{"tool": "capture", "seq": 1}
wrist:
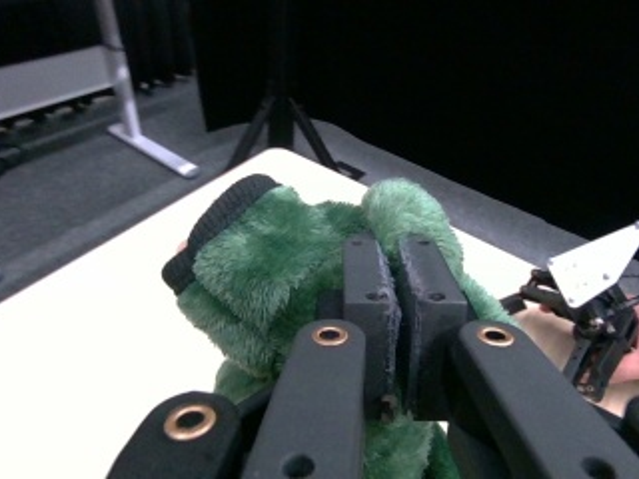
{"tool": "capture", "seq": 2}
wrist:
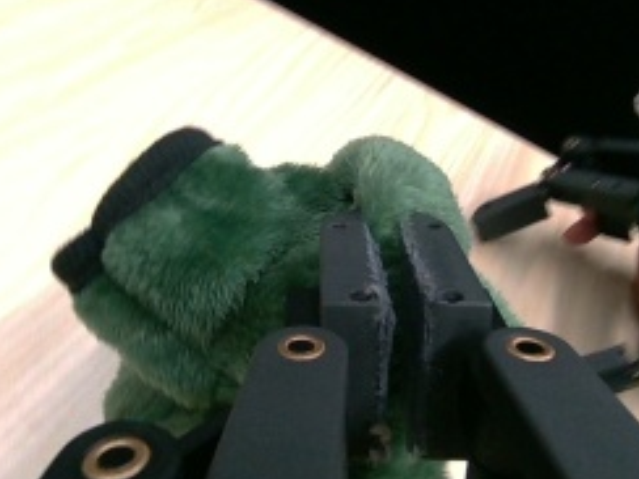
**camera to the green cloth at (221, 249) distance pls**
4.8 inches

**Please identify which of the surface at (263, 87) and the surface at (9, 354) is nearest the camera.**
the surface at (9, 354)

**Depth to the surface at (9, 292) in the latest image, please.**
8.6 inches

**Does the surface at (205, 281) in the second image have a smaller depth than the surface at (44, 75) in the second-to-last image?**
yes

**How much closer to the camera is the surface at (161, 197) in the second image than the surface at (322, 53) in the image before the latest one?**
47.1 inches

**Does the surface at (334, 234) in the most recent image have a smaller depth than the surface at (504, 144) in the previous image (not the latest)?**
yes

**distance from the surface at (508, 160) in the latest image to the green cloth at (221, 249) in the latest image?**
11.8 inches

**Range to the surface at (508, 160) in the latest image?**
14.9 inches

